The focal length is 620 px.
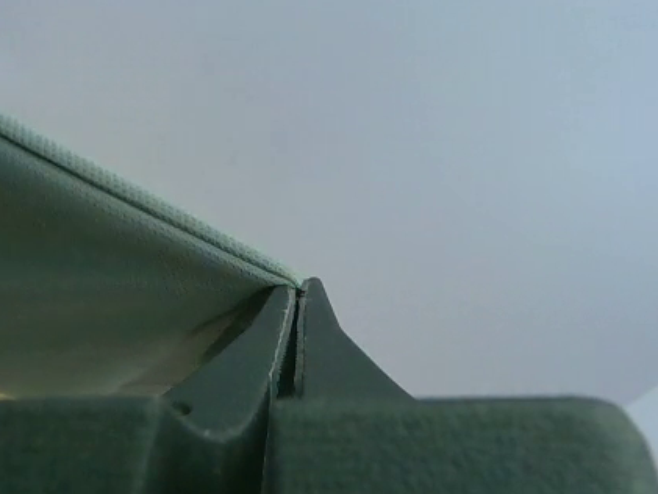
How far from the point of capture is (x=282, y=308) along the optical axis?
12.1cm

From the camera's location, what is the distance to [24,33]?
2.551ft

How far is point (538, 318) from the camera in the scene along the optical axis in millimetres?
713

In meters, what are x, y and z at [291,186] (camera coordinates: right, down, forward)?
(-0.046, -0.074, 0.745)

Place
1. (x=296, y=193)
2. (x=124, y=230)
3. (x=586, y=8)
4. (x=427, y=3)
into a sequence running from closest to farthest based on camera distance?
1. (x=124, y=230)
2. (x=586, y=8)
3. (x=427, y=3)
4. (x=296, y=193)

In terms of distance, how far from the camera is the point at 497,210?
26.88 inches

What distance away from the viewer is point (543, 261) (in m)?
0.689

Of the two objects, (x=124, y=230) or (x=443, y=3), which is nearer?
(x=124, y=230)

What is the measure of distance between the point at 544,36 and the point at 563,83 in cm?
5.1

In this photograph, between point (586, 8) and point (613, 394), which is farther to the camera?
point (613, 394)

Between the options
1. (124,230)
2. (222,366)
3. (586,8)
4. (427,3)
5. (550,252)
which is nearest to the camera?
(222,366)

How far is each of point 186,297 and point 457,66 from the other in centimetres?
57.2

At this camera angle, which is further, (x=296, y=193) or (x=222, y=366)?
(x=296, y=193)

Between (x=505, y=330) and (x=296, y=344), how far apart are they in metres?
0.664

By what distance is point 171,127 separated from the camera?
0.764 m

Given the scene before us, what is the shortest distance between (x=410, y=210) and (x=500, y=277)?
0.129m

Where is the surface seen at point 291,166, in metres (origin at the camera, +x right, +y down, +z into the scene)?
(-0.045, -0.097, 0.735)

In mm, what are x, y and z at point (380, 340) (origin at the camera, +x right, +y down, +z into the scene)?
(65, 117, 786)

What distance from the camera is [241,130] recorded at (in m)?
0.737

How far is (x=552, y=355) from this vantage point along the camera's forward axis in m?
0.725

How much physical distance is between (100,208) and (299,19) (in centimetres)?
60.6

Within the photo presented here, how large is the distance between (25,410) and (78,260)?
0.100m

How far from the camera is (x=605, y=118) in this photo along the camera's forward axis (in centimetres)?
61.8
